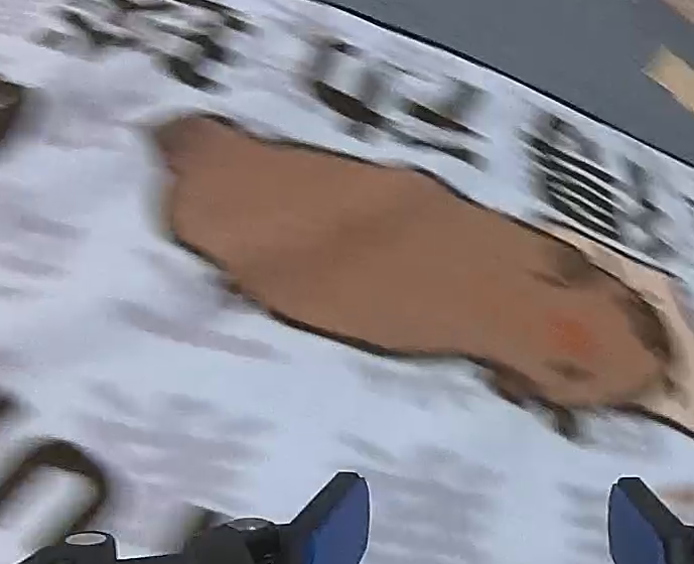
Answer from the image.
> closer one? the white towel near (85, 288) / the surface at (166, 43)
Return JSON.
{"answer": "white towel near (85, 288)"}
> How far is it from the white towel near (85, 288) over to the surface at (591, 185) in millimeters? Return JSON.
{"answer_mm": 406}
> how far away is the surface at (305, 411) from the surface at (362, 18)
I need it in millimeters. Return JSON.
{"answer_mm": 396}
> I want to know how far the surface at (217, 252) is from the camera. I need it in millimeters. Return JSON.
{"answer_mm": 366}
